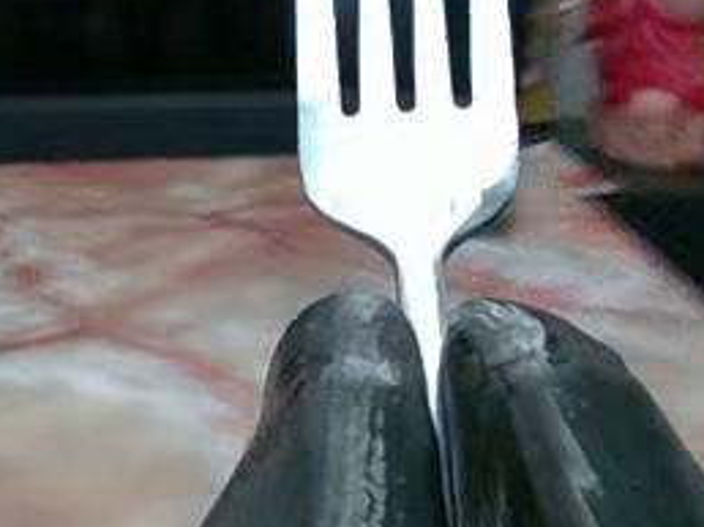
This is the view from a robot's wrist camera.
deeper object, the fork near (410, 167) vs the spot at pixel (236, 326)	the spot at pixel (236, 326)
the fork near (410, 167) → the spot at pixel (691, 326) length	16.3 inches
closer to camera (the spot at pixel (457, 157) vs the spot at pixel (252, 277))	the spot at pixel (457, 157)
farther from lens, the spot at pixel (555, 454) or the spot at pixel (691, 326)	the spot at pixel (691, 326)
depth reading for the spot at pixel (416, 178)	4.6 inches
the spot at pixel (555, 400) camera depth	3.0 inches
